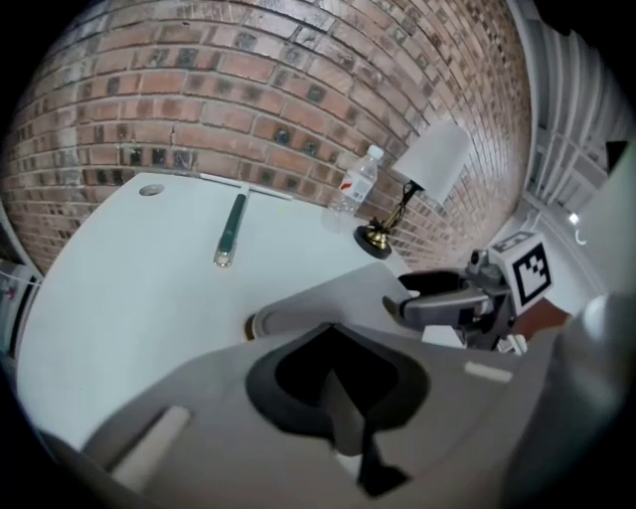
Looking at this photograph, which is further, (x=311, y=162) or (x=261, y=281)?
(x=311, y=162)

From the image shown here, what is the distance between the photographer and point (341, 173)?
0.427 meters

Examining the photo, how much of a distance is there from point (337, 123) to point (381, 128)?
0.460 feet

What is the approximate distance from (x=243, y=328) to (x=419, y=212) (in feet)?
2.846

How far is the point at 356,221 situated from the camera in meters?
0.542

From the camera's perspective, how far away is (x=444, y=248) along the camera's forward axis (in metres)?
1.194

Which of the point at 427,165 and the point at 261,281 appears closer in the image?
the point at 261,281

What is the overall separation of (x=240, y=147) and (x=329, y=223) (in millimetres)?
297

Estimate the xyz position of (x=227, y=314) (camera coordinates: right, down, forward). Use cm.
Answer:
(-10.6, 6.9, 14.6)

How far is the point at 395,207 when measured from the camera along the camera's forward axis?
0.603m

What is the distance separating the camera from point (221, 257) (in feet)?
0.603

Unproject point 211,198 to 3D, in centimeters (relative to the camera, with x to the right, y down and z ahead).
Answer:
(-23.1, -11.6, 26.4)

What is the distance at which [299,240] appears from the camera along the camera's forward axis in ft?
1.001

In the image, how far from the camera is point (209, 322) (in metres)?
0.130

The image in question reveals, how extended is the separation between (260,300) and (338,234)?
278 millimetres

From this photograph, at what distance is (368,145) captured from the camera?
0.379 m

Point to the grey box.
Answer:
[327,304]

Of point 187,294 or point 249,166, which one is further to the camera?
point 249,166
